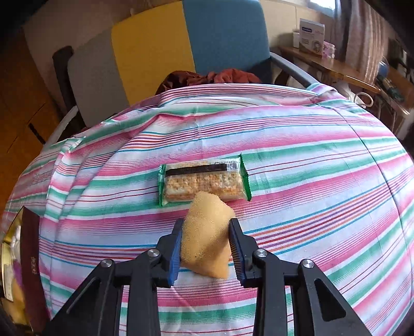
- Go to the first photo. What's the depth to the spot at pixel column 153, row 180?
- approx. 21 cm
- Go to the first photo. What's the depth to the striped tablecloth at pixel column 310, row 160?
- approx. 19 cm
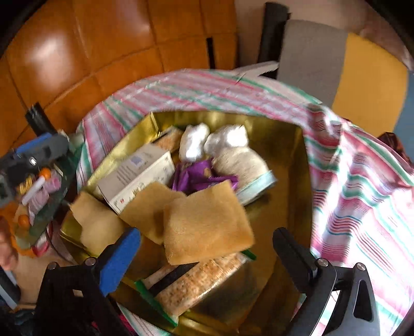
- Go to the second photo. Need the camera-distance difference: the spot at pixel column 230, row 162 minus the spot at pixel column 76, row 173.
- approx. -12 cm
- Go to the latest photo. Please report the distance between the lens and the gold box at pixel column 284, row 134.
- approx. 22 cm
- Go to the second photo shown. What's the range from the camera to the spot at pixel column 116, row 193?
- approx. 15 cm
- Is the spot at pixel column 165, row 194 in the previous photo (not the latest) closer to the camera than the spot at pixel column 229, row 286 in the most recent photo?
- no
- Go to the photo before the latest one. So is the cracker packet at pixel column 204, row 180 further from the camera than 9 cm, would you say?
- yes
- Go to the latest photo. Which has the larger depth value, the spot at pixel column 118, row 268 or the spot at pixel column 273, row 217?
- the spot at pixel column 273, row 217
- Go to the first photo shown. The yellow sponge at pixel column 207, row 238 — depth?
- approx. 11 cm
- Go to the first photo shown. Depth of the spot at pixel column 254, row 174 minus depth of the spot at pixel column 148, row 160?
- approx. -4 cm
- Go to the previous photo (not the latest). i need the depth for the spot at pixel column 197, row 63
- approx. 58 cm
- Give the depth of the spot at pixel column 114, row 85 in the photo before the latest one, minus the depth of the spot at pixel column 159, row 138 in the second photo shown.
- 36 cm
